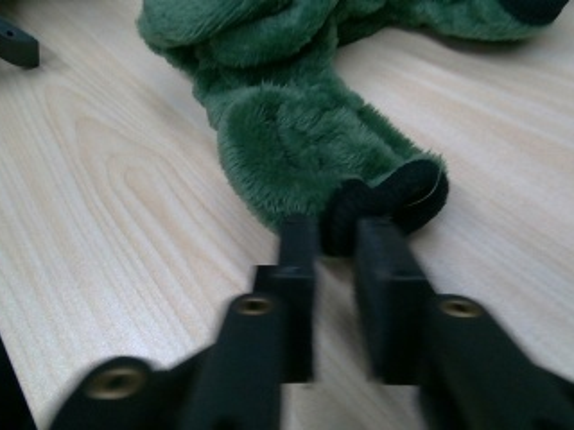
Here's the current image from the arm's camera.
Which is closer: the spot at (252, 309), the spot at (528, 165)?
=> spot at (252, 309)
what is distance of the spot at (275, 97) to the camera
Report lengths in centimetres. No need to be exact. Number only.
=> 13
Tell which is farther away: the spot at (535, 167) or the spot at (277, 176).
=> spot at (535, 167)
How far off is the spot at (535, 275) from whoever took this picture, in centimetres? No need to be exact. Number only.
=> 12
Depth of the spot at (472, 33) from the viewer, in centimetres? No need to be exact. Number only.
=> 16
What is the distance between the spot at (252, 309) and the spot at (472, 33), measured point to point, in centimetres? No need to be exact. Number only.
=> 16
